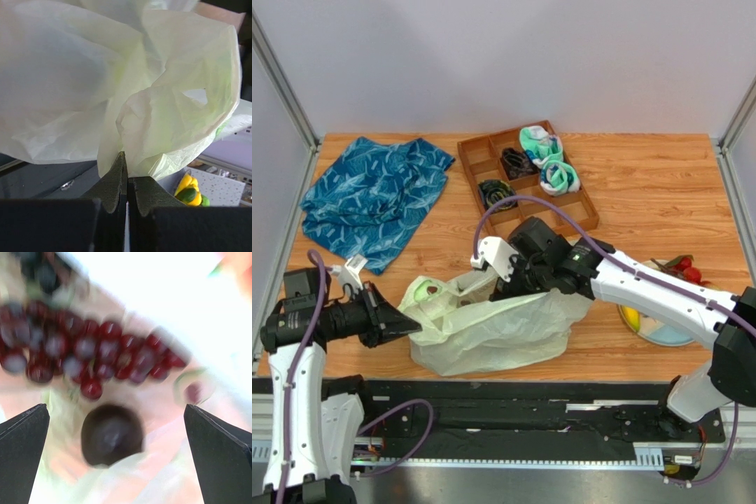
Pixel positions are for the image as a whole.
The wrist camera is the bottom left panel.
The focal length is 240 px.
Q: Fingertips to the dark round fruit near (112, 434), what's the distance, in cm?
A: I estimate 7.7 cm.
